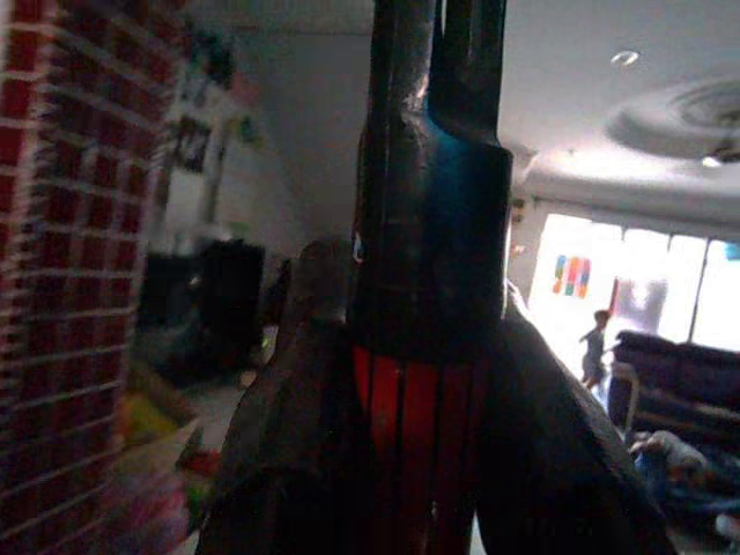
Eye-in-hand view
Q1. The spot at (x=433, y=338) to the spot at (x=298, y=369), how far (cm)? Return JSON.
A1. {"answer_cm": 1.8}

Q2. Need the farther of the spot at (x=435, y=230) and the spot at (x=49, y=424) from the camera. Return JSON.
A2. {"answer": "spot at (x=49, y=424)"}

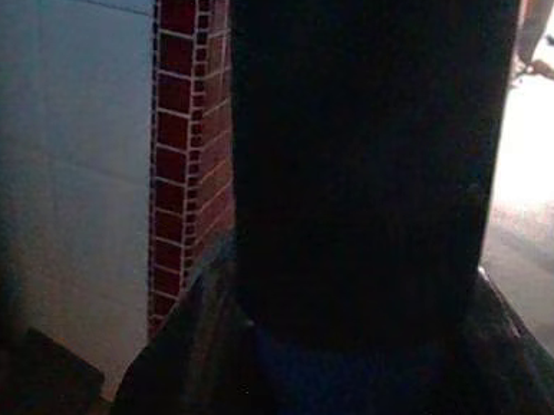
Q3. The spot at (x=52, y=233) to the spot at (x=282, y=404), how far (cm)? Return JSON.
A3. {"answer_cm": 85.3}

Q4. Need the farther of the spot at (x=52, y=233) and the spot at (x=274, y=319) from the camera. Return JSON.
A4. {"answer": "spot at (x=52, y=233)"}

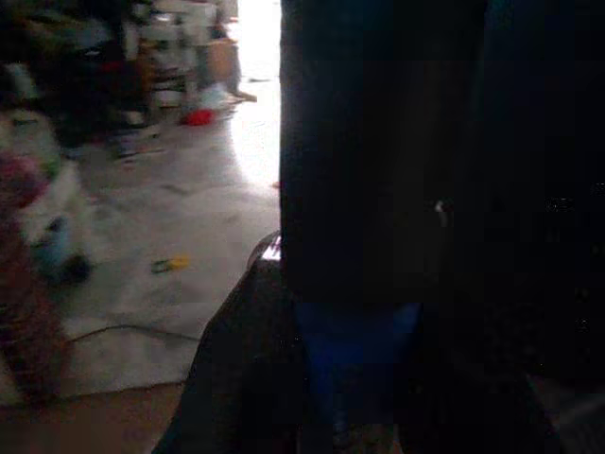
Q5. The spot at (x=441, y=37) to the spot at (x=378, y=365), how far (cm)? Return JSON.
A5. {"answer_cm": 5.5}

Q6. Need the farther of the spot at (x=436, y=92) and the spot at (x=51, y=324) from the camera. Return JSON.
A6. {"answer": "spot at (x=51, y=324)"}

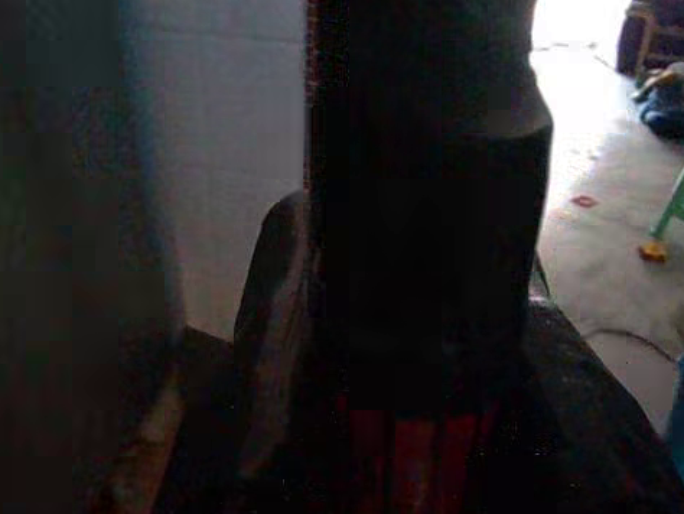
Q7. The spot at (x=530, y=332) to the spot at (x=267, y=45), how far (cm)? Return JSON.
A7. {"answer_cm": 88.2}

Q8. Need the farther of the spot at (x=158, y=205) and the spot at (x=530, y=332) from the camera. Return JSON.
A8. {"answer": "spot at (x=158, y=205)"}

